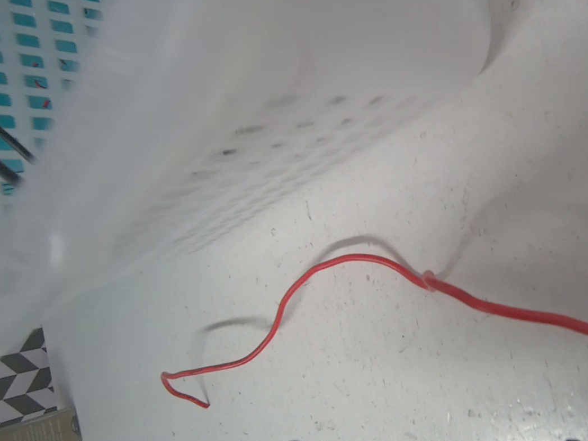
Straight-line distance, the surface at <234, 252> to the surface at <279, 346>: 6 centimetres.
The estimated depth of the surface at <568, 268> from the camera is 9 centimetres.
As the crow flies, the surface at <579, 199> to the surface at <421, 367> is 8 centimetres.
